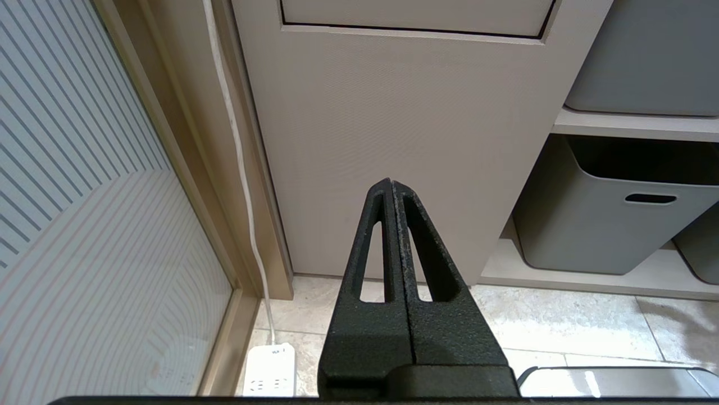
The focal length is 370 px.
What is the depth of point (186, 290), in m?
0.55
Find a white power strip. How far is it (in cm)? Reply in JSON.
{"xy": [271, 359], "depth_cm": 72.9}
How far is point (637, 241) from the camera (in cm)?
71.0
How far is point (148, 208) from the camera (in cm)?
43.5
